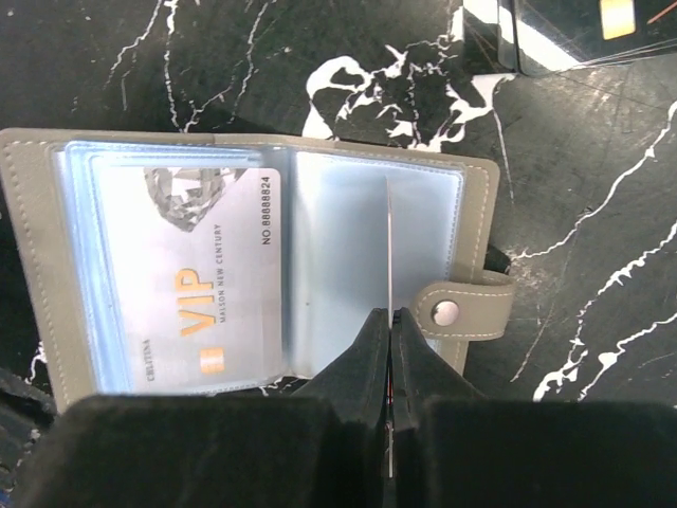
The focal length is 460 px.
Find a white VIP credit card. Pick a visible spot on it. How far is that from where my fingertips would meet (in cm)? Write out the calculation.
Where the fingertips would meet: at (390, 317), depth ≈ 14.9 cm
White VIP credit card: at (191, 217), depth ≈ 15.3 cm
Forward = object depth − fingertip depth = 15.3 − 14.9 = 0.4 cm
Right of the fingertips ≈ -6.6 cm
Down from the fingertips ≈ -3.3 cm
Total distance = √(forward² + right² + down²) = √(0.4² + (-6.6)² + (-3.3)²) = 7.4 cm
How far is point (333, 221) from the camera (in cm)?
16.5
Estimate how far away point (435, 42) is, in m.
0.147
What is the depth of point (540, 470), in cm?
3.1
